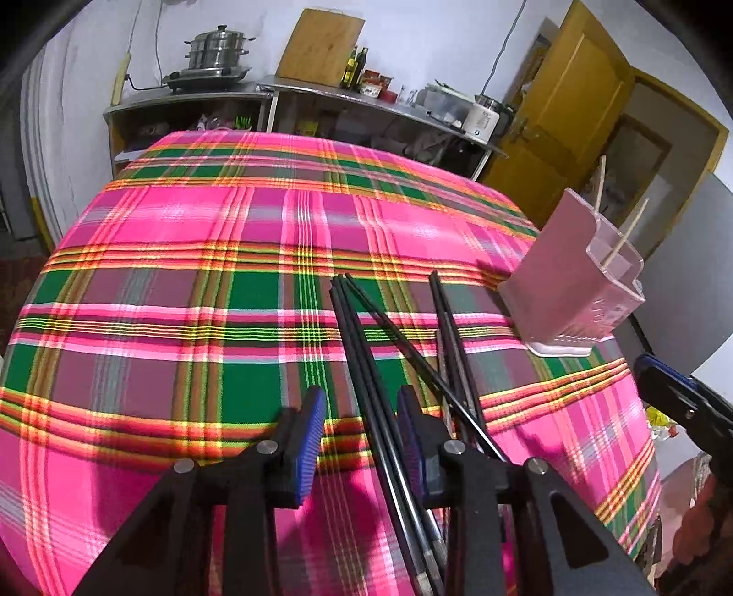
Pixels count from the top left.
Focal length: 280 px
**Question:** Quick one: how much further out is the surface at (187,454) than the surface at (199,503)? Reply in plain English.
**Answer:** Subtracting the depth of the surface at (199,503) from that of the surface at (187,454) gives 0.059 metres.

**Question:** What's the distance from my viewpoint to the surface at (429,323)? Reply in plain English.
**Answer:** The estimated depth of the surface at (429,323) from the camera is 0.220 metres.

**Question:** Which of the surface at (178,150) and the surface at (411,175) is the camera farther from? Reply in plain English.
**Answer:** Comparing how far the surface at (178,150) and the surface at (411,175) are from the camera, the farther is the surface at (411,175).

**Question:** If you measured straight from the surface at (411,175) to the surface at (429,323) with a ruler, what would you get? Reply in plain English.
**Answer:** A straight line from the surface at (411,175) to the surface at (429,323) would be 0.330 metres long.

**Question:** The surface at (473,215) is how far from the camera? Reply in plain English.
**Answer:** The distance between the lens and the surface at (473,215) is 0.397 metres.

